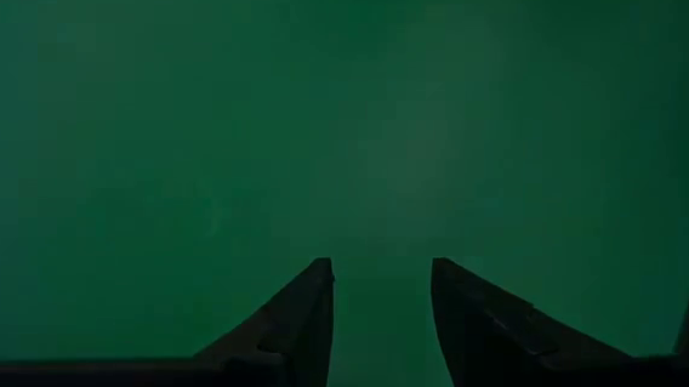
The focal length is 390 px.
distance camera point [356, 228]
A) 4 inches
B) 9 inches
B) 9 inches
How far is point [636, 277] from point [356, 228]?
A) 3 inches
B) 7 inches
B) 7 inches
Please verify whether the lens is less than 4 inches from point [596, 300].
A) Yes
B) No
B) No
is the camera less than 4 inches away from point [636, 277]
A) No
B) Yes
A) No
